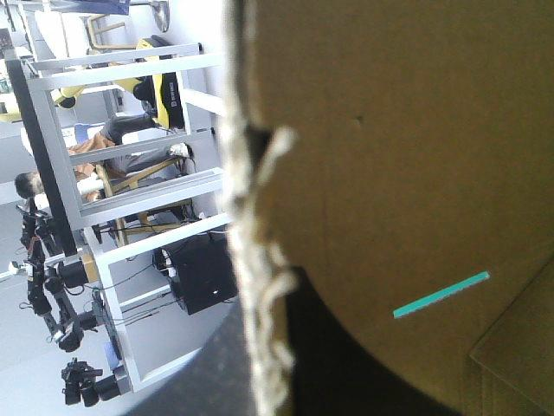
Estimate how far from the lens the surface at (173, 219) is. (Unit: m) roughly 2.856m
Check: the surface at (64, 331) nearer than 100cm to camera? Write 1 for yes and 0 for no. 0
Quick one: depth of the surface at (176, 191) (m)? roughly 1.684m
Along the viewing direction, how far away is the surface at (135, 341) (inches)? roughly 79.9in
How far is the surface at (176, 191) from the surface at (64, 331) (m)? roughly 0.649m
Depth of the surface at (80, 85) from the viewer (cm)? roughly 135.5cm
